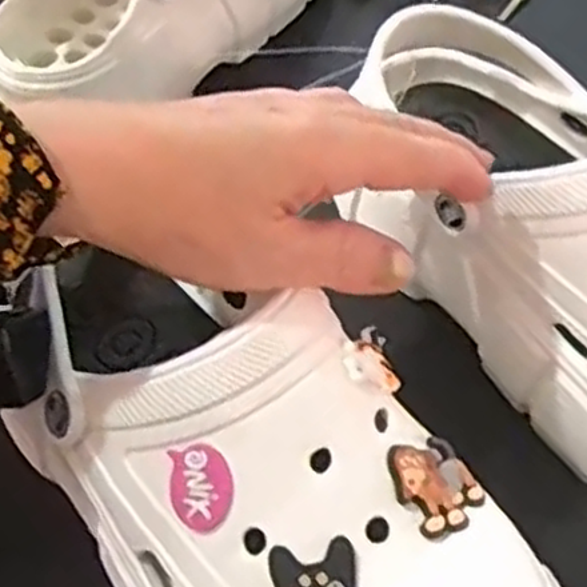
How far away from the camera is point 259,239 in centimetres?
27.4

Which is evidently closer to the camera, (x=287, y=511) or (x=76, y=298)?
(x=287, y=511)

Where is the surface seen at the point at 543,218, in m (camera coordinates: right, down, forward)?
(0.088, -0.027, 0.328)

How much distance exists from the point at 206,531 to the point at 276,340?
2.43 inches

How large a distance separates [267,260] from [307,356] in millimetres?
32

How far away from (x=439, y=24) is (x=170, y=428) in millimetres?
201

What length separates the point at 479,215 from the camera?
0.351 metres

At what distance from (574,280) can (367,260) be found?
0.085 metres

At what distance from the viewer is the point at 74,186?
0.824ft

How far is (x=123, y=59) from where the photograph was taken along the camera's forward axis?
44.5cm

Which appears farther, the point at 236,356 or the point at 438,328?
the point at 438,328

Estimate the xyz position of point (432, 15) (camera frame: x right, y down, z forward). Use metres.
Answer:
(0.056, -0.113, 0.370)

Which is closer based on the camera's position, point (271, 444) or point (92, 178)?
point (92, 178)

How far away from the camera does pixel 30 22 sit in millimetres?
458

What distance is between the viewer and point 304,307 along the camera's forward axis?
0.287 metres

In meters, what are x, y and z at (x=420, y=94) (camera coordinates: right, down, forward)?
(0.058, -0.091, 0.418)

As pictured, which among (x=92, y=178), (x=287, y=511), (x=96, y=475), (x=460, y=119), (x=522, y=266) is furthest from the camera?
(x=460, y=119)

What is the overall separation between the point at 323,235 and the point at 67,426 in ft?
0.358

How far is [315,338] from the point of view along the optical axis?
0.936 ft

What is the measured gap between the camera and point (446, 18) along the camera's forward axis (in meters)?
0.373

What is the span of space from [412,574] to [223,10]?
32.8cm

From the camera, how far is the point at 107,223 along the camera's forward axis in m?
0.259

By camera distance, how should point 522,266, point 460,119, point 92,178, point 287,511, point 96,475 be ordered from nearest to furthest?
point 92,178 → point 287,511 → point 96,475 → point 522,266 → point 460,119
